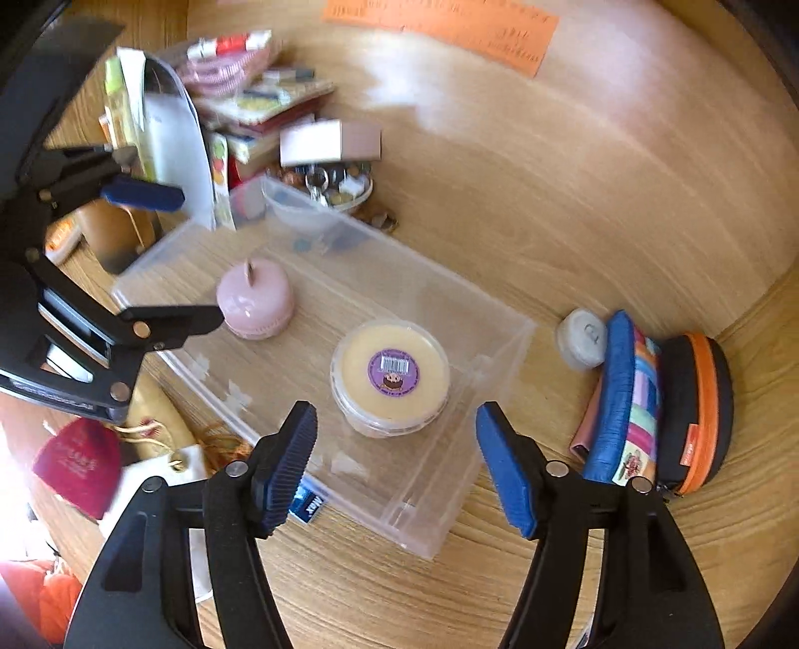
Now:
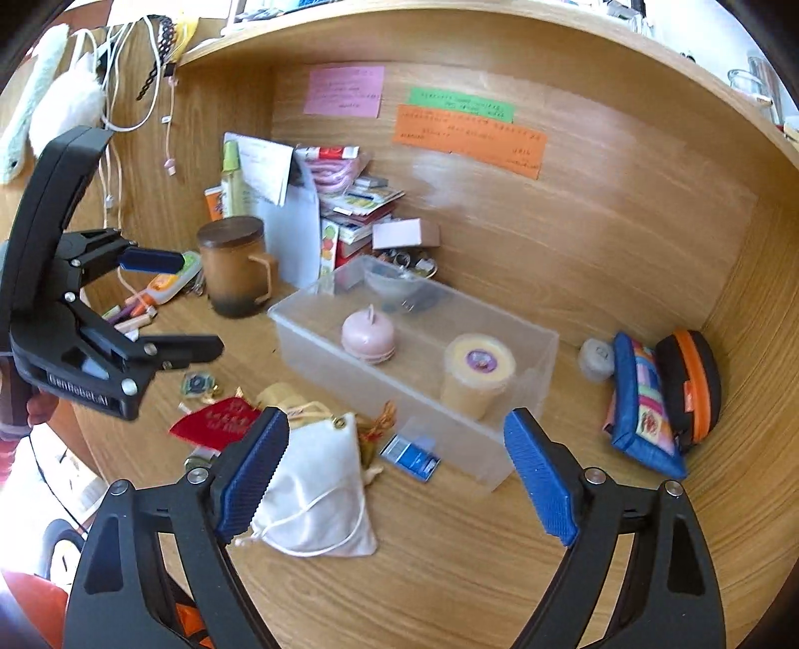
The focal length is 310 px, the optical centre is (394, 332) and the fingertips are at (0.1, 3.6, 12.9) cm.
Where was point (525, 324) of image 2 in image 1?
[484, 297]
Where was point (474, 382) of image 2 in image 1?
[373, 412]
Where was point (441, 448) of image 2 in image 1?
[333, 480]
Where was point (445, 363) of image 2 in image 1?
[335, 371]
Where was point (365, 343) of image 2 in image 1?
[244, 314]
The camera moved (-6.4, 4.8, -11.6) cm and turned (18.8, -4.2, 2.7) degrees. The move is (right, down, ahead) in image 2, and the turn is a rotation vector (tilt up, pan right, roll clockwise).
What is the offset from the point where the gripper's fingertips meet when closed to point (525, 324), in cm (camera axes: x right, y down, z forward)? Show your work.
Same point in image 1: (484, 297)
Lens distortion: small
Corrected for the turn = (484, 297) rotated by (-18.8, 4.2, -2.7) degrees = (512, 395)
Parallax in y = 395 − 324 = 71 px
Pixels from centre = 395 − 332 = 63 px
Depth = (focal length × move down − pixels from centre × move ahead) ÷ parallax = (310 × 4.8 − 63 × (-11.6)) ÷ 71 = (1488 − (-730.8)) ÷ 71 = 2218.8 ÷ 71 = 31.3 cm
Right of the camera ≈ 14.1 cm
Down from the camera ≈ -0.8 cm
Offset = (right, down, depth) − fingertips = (14.1, -0.8, 31.3) − (0.1, 3.6, 12.9) = (14.0, -4.4, 18.4) cm
Between the fingers? no
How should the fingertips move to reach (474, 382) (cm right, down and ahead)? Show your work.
Same point in image 1: (373, 412)
Lens distortion: small
Corrected for the turn = (373, 412) rotated by (-18.8, 4.2, -2.7) degrees = (402, 536)
Parallax in y = 536 − 382 = 154 px
Pixels from centre = 536 − 332 = 204 px
Depth = (focal length × move down − pixels from centre × move ahead) ÷ parallax = (310 × 4.8 − 204 × (-11.6)) ÷ 154 = (1488 − (-2366.4)) ÷ 154 = 3854.4 ÷ 154 = 25.0 cm
Right of the camera ≈ 6.7 cm
Down from the camera ≈ 4.2 cm
Offset = (right, down, depth) − fingertips = (6.7, 4.2, 25.0) − (0.1, 3.6, 12.9) = (6.6, 0.6, 12.1) cm
Between the fingers? no
